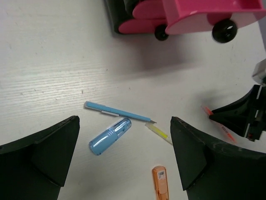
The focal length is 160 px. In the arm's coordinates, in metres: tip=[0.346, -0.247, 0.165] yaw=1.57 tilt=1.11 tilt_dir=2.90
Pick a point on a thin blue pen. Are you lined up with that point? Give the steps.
Thin blue pen: at (118, 111)
Where the gripper would land, going straight down: (90, 124)
Offset right in the image ≈ 0.047 m
Offset up in the image ≈ 0.023 m
Image right, in the arm's axes = (cos(yaw), sin(yaw)) = (cos(1.57), sin(1.57)) = (0.001, 1.000)
Image up, in the arm's axes = (-sin(yaw), cos(yaw)) = (-1.000, 0.001)
Move = offset right × image right + offset up × image up = 0.047 × (0.001, 1.000) + 0.023 × (-1.000, 0.001) = (-0.023, 0.047) m
Target = tip + move = (0.346, -0.247) + (-0.023, 0.047) = (0.323, -0.200) m
Length of the move = √((-0.023)² + 0.047²) = 0.052 m
Lined up (within 0.02 m)? 0.052 ≥ 0.02, so no
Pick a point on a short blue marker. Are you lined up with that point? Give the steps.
Short blue marker: at (109, 137)
Where the gripper would land, going straight down: (90, 124)
Offset right in the image ≈ 0.031 m
Offset up in the image ≈ -0.020 m
Image right, in the arm's axes = (cos(yaw), sin(yaw)) = (cos(1.57), sin(1.57)) = (0.001, 1.000)
Image up, in the arm's axes = (-sin(yaw), cos(yaw)) = (-1.000, 0.001)
Move = offset right × image right + offset up × image up = 0.031 × (0.001, 1.000) + (-0.020) × (-1.000, 0.001) = (0.020, 0.031) m
Target = tip + move = (0.346, -0.247) + (0.020, 0.031) = (0.366, -0.216) m
Length of the move = √(0.020² + 0.031²) = 0.037 m
Lined up (within 0.02 m)? 0.037 ≥ 0.02, so no
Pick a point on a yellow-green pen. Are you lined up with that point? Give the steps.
Yellow-green pen: at (158, 133)
Where the gripper would land, going straight down: (90, 124)
Offset right in the image ≈ 0.141 m
Offset up in the image ≈ -0.016 m
Image right, in the arm's axes = (cos(yaw), sin(yaw)) = (cos(1.57), sin(1.57)) = (0.001, 1.000)
Image up, in the arm's axes = (-sin(yaw), cos(yaw)) = (-1.000, 0.001)
Move = offset right × image right + offset up × image up = 0.141 × (0.001, 1.000) + (-0.016) × (-1.000, 0.001) = (0.016, 0.141) m
Target = tip + move = (0.346, -0.247) + (0.016, 0.141) = (0.362, -0.106) m
Length of the move = √(0.016² + 0.141²) = 0.142 m
Lined up (within 0.02 m)? 0.142 ≥ 0.02, so no
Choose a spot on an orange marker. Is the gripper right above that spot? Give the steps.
Orange marker: at (160, 181)
Where the gripper would land, going straight down: (90, 124)
Offset right in the image ≈ 0.138 m
Offset up in the image ≈ -0.107 m
Image right, in the arm's axes = (cos(yaw), sin(yaw)) = (cos(1.57), sin(1.57)) = (0.001, 1.000)
Image up, in the arm's axes = (-sin(yaw), cos(yaw)) = (-1.000, 0.001)
Move = offset right × image right + offset up × image up = 0.138 × (0.001, 1.000) + (-0.107) × (-1.000, 0.001) = (0.107, 0.138) m
Target = tip + move = (0.346, -0.247) + (0.107, 0.138) = (0.453, -0.109) m
Length of the move = √(0.107² + 0.138²) = 0.175 m
Lined up (within 0.02 m)? 0.175 ≥ 0.02, so no
